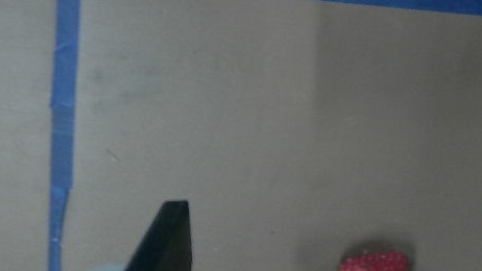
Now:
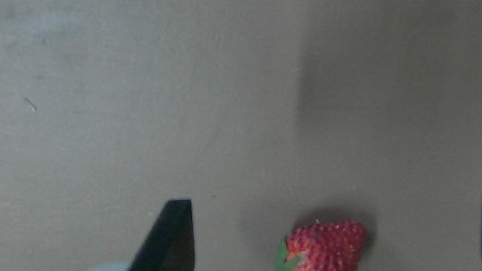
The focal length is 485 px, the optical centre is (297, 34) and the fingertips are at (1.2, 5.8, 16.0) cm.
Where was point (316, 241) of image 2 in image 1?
[367, 270]
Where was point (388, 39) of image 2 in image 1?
[426, 90]
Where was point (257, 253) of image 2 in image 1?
out of view
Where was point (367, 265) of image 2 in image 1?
out of view
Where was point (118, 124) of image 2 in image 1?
[189, 171]
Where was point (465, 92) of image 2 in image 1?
out of view
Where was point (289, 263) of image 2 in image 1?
out of view
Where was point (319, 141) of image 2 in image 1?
[366, 181]
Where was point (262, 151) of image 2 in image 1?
[316, 191]
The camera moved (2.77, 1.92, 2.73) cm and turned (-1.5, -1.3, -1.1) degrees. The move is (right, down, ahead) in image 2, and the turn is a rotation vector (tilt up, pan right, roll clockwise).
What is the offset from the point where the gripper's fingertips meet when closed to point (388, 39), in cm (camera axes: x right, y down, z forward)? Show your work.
Match in image 1: (426, 90)
Lens distortion: small
Without the rotation = (426, 90) rotated by (1.5, 1.3, 1.1) degrees = (436, 80)
Disparity in x = 436 - 388 = 48 px
Pixels from centre = 436 - 297 = 139 px
Depth = (focal length * move right - pixels from centre * move ahead) / disparity = (485 * 2.77 - 139 * 2.73) / 48 = (1343.45 - 379.47) / 48 = 963.98 / 48 = 20.1 cm
Right of the camera = (x - centre x) * depth / focal length = (388 - 297) * 20.1 / 485 = 3.8 cm
Down from the camera = (y - centre y) * depth / focal length = (39 - 34) * 20.1 / 485 = 0.2 cm
From the fingertips = (right, down, depth) - fingertips = (3.8, 0.2, 20.1) - (1.2, 5.8, 16.0) = (2.6, -5.6, 4.1) cm
Between the fingers? no
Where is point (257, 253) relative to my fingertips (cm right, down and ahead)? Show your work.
Match in image 1: out of view, so can't triangulate
Estimated depth ~ 21.1 cm
Right of the camera = (x - centre x) * depth / focal length = (257 - 297) * 21.1 / 485 = -1.7 cm
Down from the camera = (y - centre y) * depth / focal length = (253 - 34) * 21.1 / 485 = 9.5 cm
From the fingertips = (right, down, depth) - fingertips = (-1.7, 9.5, 21.1) - (1.2, 5.8, 16.0) = (-2.9, 3.7, 5.1) cm
Between the fingers? no
